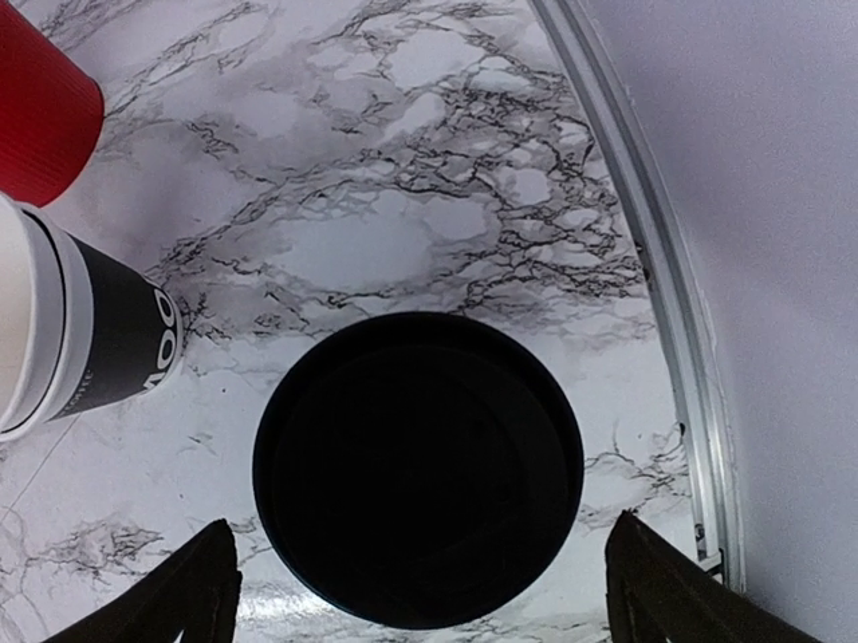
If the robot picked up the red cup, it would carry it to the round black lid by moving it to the right in the frame.
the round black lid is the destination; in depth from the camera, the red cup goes closer
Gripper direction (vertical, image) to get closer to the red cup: up.
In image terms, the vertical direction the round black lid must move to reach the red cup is up.
